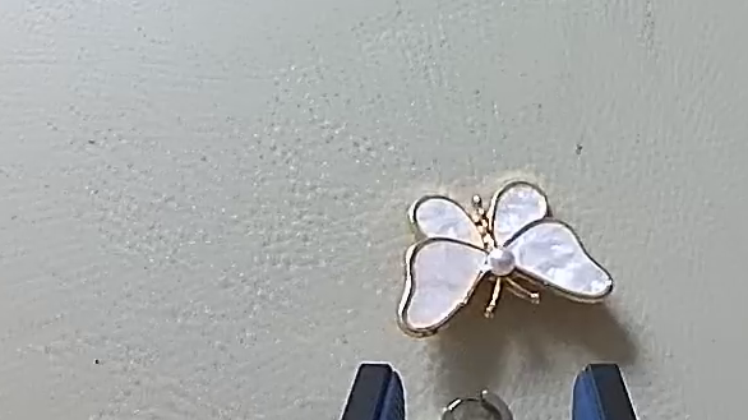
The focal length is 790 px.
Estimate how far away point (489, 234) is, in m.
0.150
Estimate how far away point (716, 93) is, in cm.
17.5
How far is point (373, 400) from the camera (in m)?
0.105
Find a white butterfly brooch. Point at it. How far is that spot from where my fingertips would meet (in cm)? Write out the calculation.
Where the fingertips would meet: pixel (480, 389), depth ≈ 13.1 cm
White butterfly brooch: pixel (515, 244), depth ≈ 14.9 cm
Forward = object depth − fingertip depth = 14.9 − 13.1 = 1.8 cm
Right of the fingertips ≈ 0.6 cm
Down from the fingertips ≈ -2.3 cm
Straight-line distance = √(forward² + right² + down²) = √(1.8² + 0.6² + (-2.3)²) = 3.0 cm
